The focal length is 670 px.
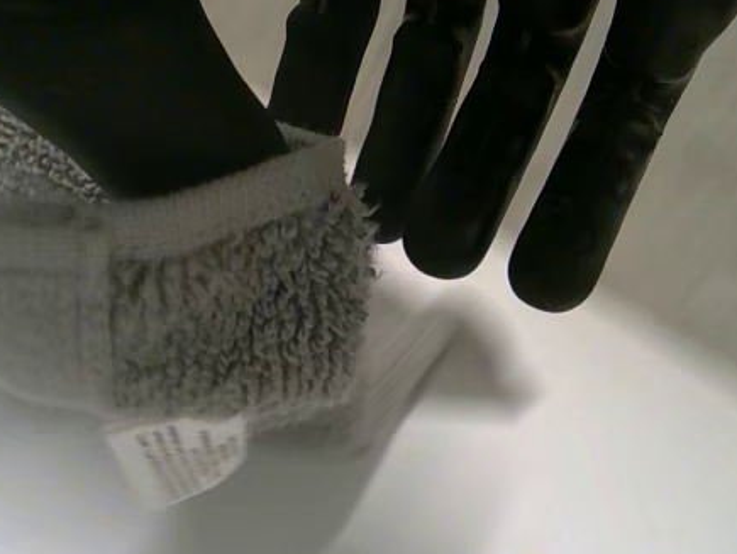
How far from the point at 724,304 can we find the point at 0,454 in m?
0.58

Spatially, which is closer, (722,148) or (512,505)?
(512,505)

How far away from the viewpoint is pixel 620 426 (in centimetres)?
52.4

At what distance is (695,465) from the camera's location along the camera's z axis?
522 millimetres

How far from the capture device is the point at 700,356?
630mm

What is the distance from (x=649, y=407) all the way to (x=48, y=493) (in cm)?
45.8

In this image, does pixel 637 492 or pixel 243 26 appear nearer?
pixel 637 492

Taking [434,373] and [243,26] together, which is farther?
[243,26]

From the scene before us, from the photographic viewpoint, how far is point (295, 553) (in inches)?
13.15

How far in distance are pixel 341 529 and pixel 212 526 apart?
0.07m

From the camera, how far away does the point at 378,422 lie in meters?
0.42

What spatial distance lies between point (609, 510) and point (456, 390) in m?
0.13

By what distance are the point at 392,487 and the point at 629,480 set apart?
196mm

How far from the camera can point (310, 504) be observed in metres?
0.36

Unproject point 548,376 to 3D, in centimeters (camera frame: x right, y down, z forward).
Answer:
(14.3, 8.0, 53.6)

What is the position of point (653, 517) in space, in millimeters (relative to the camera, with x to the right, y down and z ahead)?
(196, 166, 460)

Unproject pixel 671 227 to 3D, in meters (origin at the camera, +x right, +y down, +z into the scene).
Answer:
(0.276, -0.045, 0.615)

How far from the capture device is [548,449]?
472mm

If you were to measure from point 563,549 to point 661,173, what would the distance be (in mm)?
358

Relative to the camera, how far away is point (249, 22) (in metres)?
0.75

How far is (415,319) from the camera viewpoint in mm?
520
